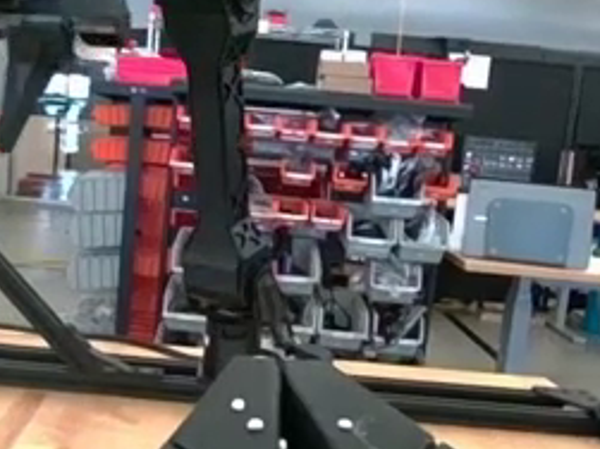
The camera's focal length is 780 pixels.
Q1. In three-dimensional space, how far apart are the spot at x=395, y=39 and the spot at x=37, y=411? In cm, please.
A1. Roughly 463.5 cm in a straight line.

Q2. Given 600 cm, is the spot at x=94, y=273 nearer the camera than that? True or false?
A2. true

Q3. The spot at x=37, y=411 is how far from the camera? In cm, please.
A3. Close to 68.5 cm.

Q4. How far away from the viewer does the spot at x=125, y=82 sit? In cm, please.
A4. 288.8 cm from the camera.

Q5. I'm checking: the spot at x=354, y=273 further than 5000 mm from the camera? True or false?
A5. false

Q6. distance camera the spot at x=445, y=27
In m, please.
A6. Approximately 5.111 m.

